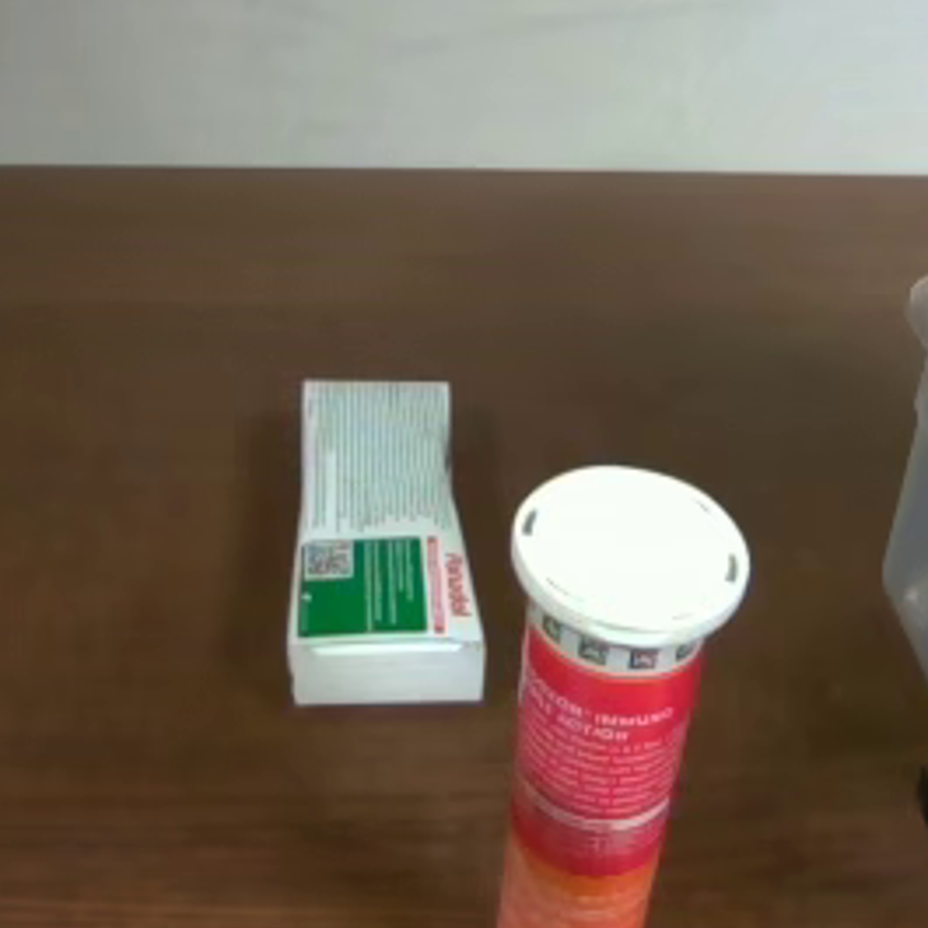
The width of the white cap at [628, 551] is 34mm.
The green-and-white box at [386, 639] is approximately 45mm in width.
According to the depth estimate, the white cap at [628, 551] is 162mm from the camera.
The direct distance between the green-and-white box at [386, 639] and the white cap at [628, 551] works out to 145mm.
